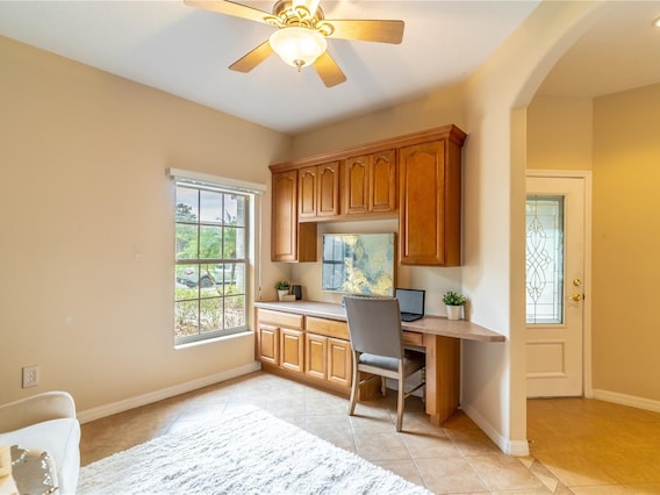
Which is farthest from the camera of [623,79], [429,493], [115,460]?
[623,79]

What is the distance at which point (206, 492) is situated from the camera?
5.87 feet

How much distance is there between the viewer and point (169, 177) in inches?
120

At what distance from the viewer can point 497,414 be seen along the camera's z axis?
2.22 meters

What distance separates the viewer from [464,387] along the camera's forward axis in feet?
9.04

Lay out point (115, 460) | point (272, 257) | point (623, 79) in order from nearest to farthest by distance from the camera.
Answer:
1. point (115, 460)
2. point (623, 79)
3. point (272, 257)

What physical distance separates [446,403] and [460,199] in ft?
5.51

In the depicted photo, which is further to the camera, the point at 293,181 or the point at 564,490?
the point at 293,181

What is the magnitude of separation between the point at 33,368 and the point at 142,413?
815 mm

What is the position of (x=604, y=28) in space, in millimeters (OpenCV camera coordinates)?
(1768, -1407, 2012)

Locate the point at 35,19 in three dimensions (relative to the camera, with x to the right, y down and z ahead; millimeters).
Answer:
(-1830, -1424, 2126)

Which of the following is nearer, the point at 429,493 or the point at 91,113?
the point at 429,493

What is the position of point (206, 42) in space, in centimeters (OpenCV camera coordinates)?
(-85, -141, 229)

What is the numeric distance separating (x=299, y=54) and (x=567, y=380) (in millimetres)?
3434

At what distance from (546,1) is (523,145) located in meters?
0.79

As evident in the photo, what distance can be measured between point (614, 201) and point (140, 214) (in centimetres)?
418

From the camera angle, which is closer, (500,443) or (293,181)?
(500,443)

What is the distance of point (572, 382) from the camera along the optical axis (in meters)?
2.89

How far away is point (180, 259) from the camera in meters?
3.22

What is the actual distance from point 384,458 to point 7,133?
130 inches

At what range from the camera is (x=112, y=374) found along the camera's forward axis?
2.74 meters

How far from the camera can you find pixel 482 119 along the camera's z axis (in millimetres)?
2451

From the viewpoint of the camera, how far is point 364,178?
309 centimetres
